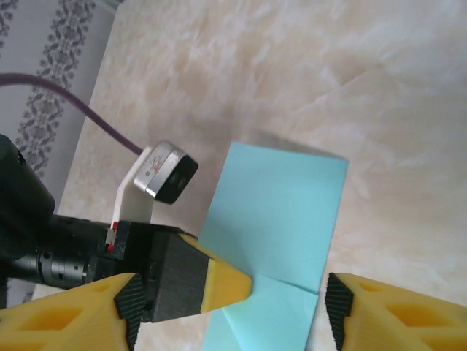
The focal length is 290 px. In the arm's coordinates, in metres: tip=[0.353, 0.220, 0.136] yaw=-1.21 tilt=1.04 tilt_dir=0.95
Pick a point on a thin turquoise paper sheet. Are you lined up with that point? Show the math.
Thin turquoise paper sheet: at (278, 248)
Going straight down, the gripper lands at: (371, 283)
Error right in the image ≈ -0.063 m
Error up in the image ≈ 0.027 m
Image right, in the arm's axes = (cos(yaw), sin(yaw)) = (cos(-1.21), sin(-1.21)) = (0.353, -0.936)
Image up, in the arm's axes = (-sin(yaw), cos(yaw)) = (0.936, 0.353)
Move = error right × image right + error up × image up = -0.063 × (0.353, -0.936) + 0.027 × (0.936, 0.353) = (0.003, 0.068) m
Goal = tip + move = (0.353, 0.220) + (0.003, 0.068) = (0.356, 0.288) m
Length of the move = √(0.003² + 0.068²) = 0.068 m
Lined up (within 0.02 m)? 0.068 ≥ 0.02, so no
